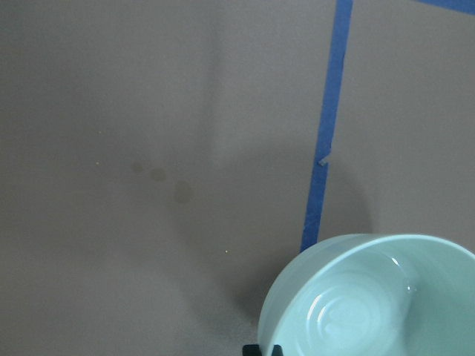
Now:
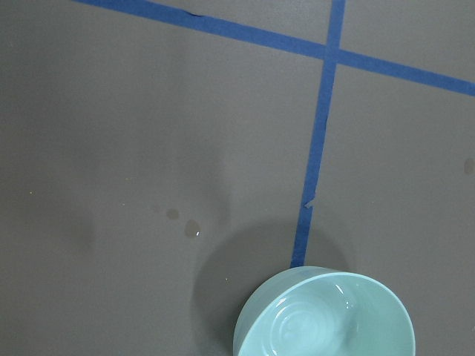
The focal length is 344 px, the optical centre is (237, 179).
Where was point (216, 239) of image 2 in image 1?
[212, 205]
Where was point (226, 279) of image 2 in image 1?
[226, 251]
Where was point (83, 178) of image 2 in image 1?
[46, 131]
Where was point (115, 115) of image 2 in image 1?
[82, 51]
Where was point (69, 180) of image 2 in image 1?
[29, 133]
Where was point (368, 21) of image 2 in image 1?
out of view
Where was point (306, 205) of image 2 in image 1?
[321, 162]
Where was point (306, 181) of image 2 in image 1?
[319, 133]
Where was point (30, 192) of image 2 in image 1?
out of view
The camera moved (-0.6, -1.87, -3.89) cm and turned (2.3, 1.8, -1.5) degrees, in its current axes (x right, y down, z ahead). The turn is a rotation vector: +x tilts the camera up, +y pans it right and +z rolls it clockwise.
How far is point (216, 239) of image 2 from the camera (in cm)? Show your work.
Match in image 1: (212, 205)
Lens distortion: small
Corrected for the turn = (212, 205) rotated by (-2.3, -1.8, 1.5) degrees = (200, 218)
Disparity in y = 218 - 239 = -21 px
Pixels from centre = 218 - 179 = 39 px
Depth = (focal length * move down - pixels from centre * move ahead) / disparity = (344 * (-1.87) - 39 * (-3.89)) / (-21) = (-643.28 - (-151.71)) / (-21) = -491.57 / (-21) = 23.4 cm
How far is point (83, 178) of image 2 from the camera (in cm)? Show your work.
Match in image 1: (46, 131)
Lens distortion: small
Corrected for the turn = (46, 131) rotated by (-2.3, -1.8, 1.5) degrees = (34, 139)
Disparity in x = 34 - 83 = -49 px
Pixels from centre = 34 - 237 = -203 px
Depth = (focal length * move right - pixels from centre * move ahead) / disparity = (344 * (-0.6) - (-203) * (-3.89)) / (-49) = (-206.4 - 789.67) / (-49) = -996.07 / (-49) = 20.3 cm
